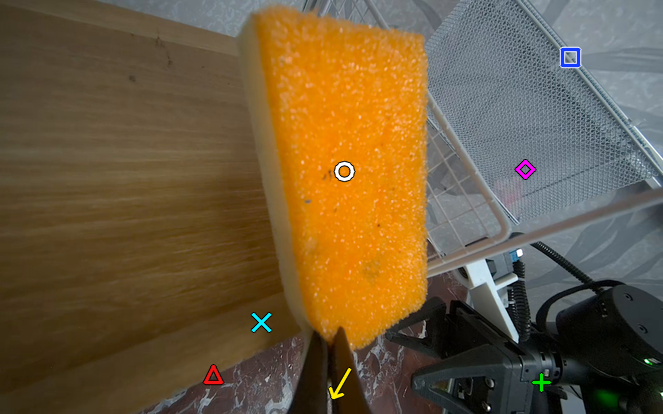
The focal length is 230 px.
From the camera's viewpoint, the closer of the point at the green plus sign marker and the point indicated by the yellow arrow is the point indicated by the yellow arrow.
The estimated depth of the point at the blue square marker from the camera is 0.351 meters.
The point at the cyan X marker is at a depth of 0.100 meters.
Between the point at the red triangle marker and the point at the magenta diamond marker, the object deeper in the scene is the point at the magenta diamond marker.
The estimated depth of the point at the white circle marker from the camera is 0.079 meters.
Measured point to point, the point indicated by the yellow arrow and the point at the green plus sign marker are 0.284 meters apart.
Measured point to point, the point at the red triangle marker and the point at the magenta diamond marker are 0.590 meters apart.
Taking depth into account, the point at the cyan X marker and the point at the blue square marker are 0.532 meters apart.
